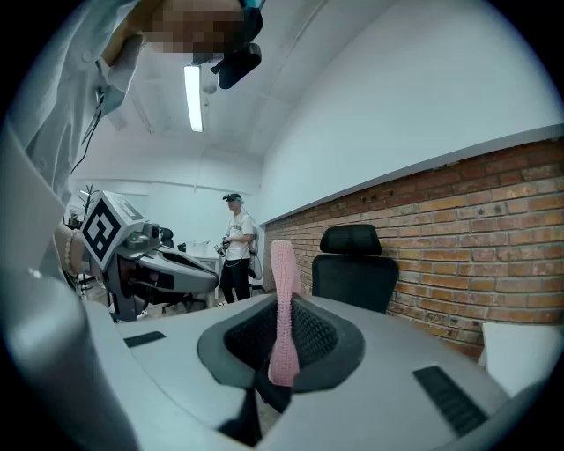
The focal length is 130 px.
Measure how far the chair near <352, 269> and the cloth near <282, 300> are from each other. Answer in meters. Around 0.799 meters, point to point.
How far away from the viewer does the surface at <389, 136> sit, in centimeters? About 51.6 centimeters.
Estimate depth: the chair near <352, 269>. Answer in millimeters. The camera is 743 millimeters from the chair near <352, 269>.
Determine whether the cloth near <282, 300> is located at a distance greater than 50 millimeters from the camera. Yes
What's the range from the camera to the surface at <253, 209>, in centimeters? I'd say 305.3 centimeters.
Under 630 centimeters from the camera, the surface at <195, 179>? Yes
